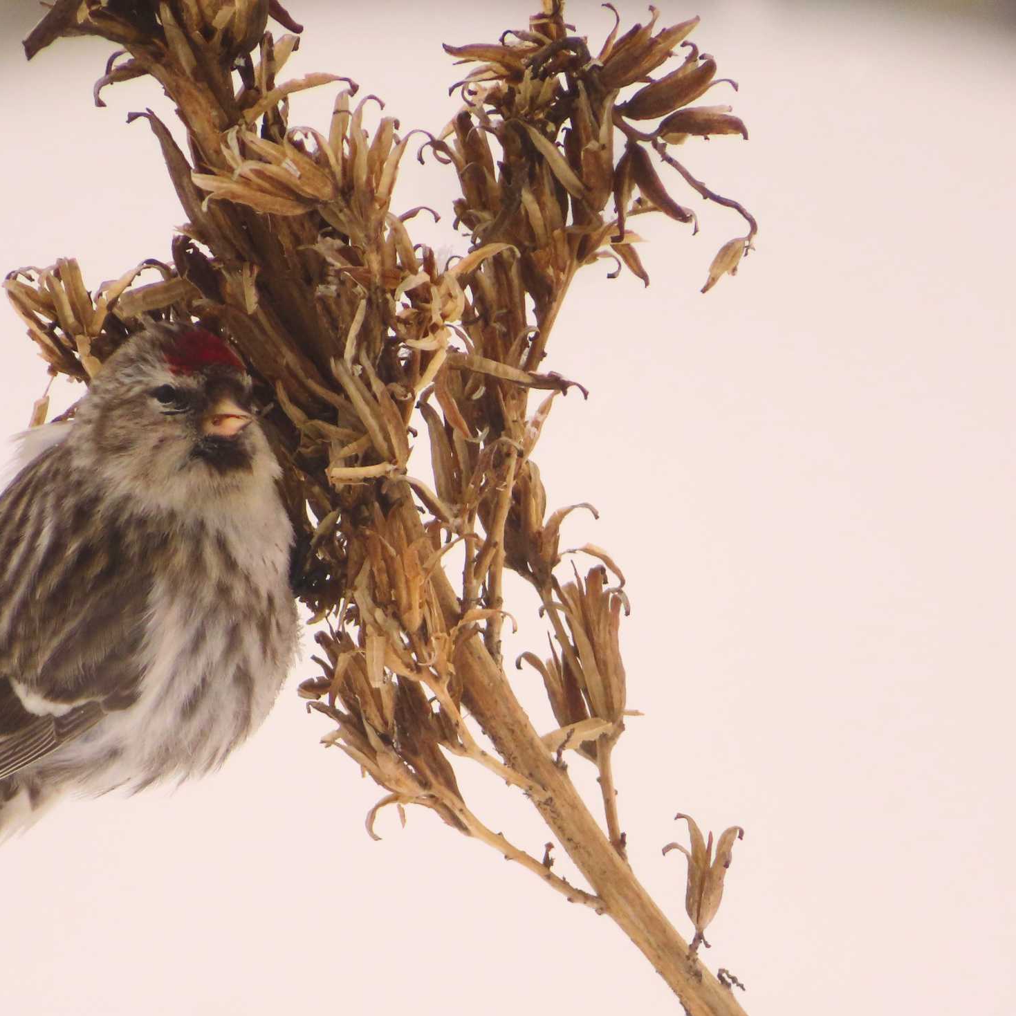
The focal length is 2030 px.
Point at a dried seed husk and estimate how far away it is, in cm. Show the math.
Location: (671, 90)
Opposite edges: (624, 115), (714, 66)
Span in pixels = √((714 - 624)² + (115 - 66)²) = 102 px
True span ≈ 1.6 cm
Distance = focal length · true span / span in pixels = 2030 · 1.6 / 102 = 31.8 cm
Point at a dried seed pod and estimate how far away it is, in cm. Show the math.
Location: (705, 874)
Opposite edges: (695, 951), (707, 835)
Span in pixels = √((707 - 695)² + (951 - 835)²) = 117 px
True span ≈ 1.8 cm
Distance = focal length · true span / span in pixels = 2030 · 1.8 / 117 = 31.2 cm
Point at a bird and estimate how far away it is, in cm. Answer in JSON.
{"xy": [104, 612], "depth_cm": 37.9}
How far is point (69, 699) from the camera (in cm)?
38.8
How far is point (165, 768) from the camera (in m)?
0.399
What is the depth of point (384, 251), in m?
0.298
